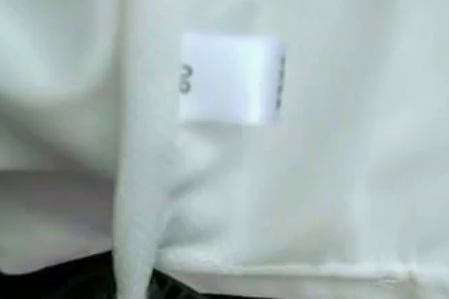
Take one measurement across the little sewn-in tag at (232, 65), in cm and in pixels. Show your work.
True size ≈ 2.3 cm
Edges: (230, 125), (234, 32)
Size in the image = sqrt((234 - 230)^2 + (125 - 32)^2) = 93 px
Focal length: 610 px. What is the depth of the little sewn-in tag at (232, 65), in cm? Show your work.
Depth = focal length * true size / size in the image = 610 * 2.3 / 93 = 15.1 cm
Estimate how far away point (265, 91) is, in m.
0.15
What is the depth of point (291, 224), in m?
0.16
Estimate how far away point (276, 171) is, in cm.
16.1
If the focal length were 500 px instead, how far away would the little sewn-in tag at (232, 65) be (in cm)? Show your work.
Depth = focal length * true size / size in the image = 500 * 2.3 / 93 = 12.4 cm
